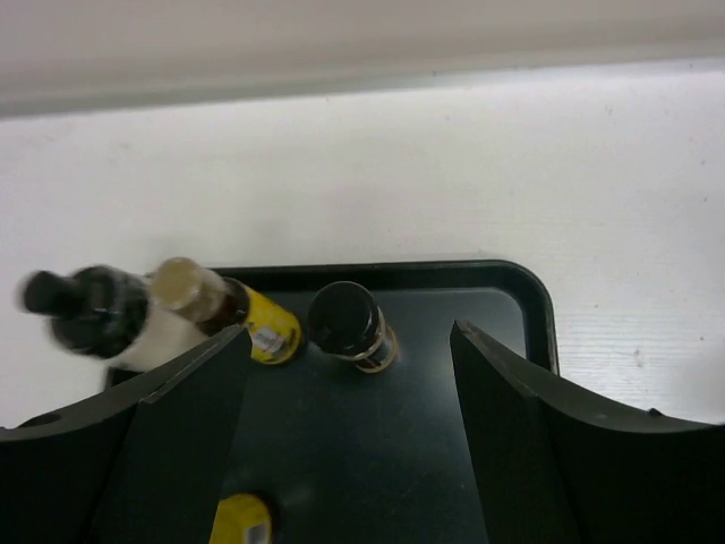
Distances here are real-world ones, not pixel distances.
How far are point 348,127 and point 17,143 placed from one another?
0.37 m

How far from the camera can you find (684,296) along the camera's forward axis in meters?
0.32

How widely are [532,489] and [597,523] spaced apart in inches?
0.68

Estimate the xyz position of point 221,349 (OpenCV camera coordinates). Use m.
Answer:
(-0.039, 0.020, 0.121)

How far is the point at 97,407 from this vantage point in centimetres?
8.1

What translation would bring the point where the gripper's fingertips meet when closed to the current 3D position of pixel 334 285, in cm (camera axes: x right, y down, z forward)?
(-1.2, -1.4, 10.4)

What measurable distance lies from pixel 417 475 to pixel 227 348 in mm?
233

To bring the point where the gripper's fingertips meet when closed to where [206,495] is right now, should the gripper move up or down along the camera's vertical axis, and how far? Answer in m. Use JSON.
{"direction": "down", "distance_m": 0.035}

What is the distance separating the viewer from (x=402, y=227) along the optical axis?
0.37 meters

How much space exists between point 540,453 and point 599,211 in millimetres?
327

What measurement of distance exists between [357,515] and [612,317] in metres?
0.23

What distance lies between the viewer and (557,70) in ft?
1.30

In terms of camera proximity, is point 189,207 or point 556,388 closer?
point 556,388

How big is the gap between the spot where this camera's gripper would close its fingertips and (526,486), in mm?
79

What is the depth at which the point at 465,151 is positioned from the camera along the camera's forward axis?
38.6 cm

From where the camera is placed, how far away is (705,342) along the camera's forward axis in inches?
12.08

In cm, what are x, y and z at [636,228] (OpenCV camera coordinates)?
(20.9, -3.7, 34.0)

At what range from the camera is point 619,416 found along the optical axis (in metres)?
0.07

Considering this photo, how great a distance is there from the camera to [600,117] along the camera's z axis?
1.231 feet

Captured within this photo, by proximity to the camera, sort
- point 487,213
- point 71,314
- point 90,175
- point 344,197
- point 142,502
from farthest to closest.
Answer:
point 90,175 > point 344,197 > point 487,213 > point 71,314 > point 142,502

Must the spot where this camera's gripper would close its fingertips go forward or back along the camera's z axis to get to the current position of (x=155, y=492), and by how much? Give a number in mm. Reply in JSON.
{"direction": "back", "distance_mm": 66}

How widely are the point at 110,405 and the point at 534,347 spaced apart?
294 millimetres

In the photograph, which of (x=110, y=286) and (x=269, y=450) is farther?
(x=269, y=450)

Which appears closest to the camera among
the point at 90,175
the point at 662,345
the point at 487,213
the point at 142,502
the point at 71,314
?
the point at 142,502

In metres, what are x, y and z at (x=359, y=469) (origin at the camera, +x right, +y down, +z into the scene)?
(-0.004, 0.139, 0.319)

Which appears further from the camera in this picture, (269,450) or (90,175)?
(90,175)

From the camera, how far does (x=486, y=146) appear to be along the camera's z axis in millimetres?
384
